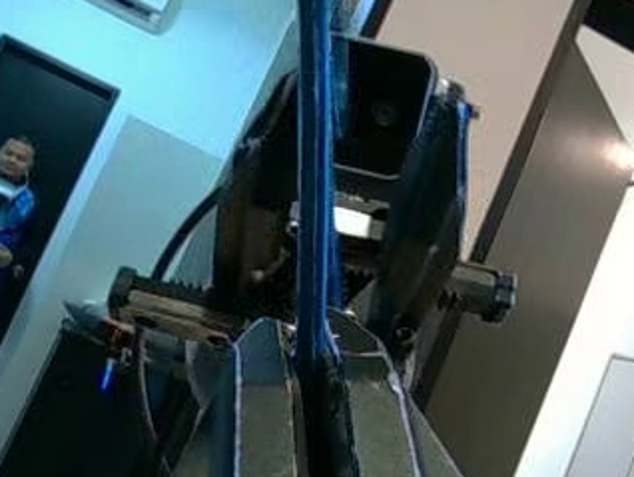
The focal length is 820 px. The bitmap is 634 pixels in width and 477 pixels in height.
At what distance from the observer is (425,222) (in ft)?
0.607

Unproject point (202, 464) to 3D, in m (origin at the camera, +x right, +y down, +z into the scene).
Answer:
(-0.011, 0.021, 0.076)

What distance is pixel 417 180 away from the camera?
19.1 cm

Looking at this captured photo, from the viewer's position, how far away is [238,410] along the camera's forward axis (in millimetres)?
81

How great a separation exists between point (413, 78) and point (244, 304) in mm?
78

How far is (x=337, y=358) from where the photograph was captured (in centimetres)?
8.8

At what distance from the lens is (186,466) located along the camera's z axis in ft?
0.249

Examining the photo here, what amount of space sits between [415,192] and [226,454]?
12.2cm

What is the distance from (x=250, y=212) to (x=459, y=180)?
0.165ft

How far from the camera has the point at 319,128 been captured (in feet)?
0.328

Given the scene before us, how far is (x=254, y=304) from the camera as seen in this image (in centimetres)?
20.5

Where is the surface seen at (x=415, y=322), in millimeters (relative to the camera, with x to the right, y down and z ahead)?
(23, 19, 193)

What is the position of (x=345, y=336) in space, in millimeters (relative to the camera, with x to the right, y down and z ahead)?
(3, 11, 93)

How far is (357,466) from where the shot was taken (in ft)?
0.242

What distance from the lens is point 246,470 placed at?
0.241 ft
